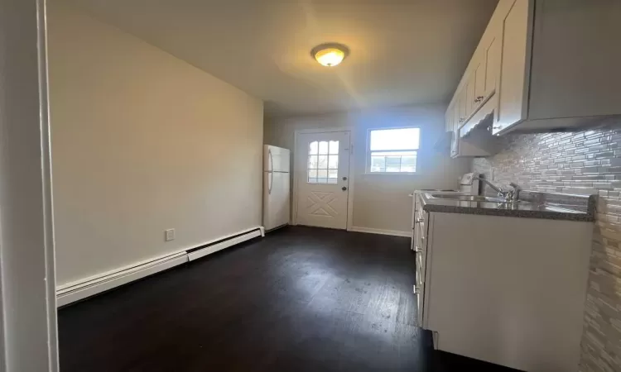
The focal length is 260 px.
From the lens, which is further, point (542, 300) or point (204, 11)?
point (204, 11)

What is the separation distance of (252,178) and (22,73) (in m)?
3.95

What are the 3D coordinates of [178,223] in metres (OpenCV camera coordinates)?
(-1.48, 0.42, 2.95)

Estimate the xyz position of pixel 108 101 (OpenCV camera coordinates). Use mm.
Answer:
(-1716, -720, 2232)

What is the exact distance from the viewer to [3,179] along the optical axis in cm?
29

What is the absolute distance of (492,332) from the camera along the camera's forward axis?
1.48 m

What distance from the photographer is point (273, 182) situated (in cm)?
457

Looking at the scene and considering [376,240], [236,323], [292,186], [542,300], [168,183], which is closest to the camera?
[542,300]

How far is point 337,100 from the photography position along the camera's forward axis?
420 centimetres

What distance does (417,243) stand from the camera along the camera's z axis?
257 centimetres

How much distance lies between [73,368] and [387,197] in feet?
13.7

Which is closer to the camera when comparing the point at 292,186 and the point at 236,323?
the point at 236,323

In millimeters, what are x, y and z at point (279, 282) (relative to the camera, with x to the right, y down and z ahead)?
(-301, 935, 2553)

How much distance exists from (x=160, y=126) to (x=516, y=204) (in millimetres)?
3141

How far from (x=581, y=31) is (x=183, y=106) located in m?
3.13

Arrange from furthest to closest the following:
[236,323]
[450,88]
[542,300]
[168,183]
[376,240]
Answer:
[376,240], [450,88], [168,183], [236,323], [542,300]

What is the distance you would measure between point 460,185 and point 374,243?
153 centimetres

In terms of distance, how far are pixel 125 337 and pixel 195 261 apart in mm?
1419

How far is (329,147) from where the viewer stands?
5.02 meters

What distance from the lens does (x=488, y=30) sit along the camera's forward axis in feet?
5.77

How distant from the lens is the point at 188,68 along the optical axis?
296 cm

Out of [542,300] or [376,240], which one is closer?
[542,300]

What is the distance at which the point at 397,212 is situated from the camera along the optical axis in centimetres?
453
